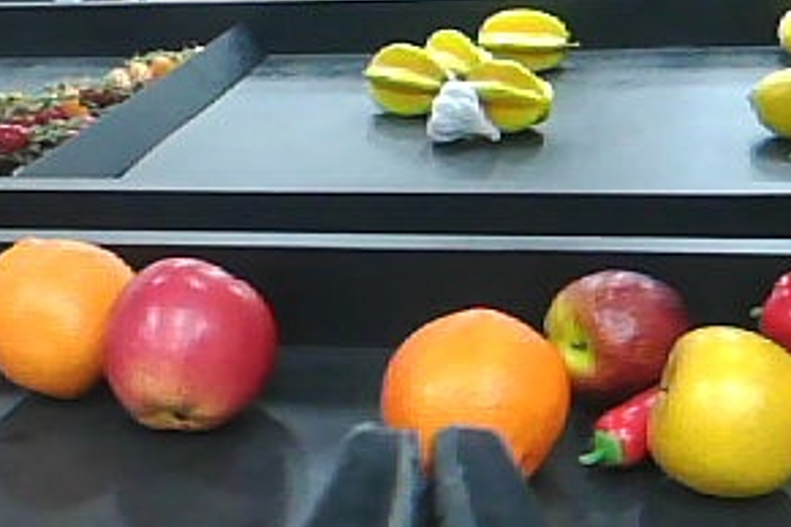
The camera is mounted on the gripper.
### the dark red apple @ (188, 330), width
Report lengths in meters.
Maybe 0.092 metres.

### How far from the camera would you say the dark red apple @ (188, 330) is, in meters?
It's about 0.724 metres away.

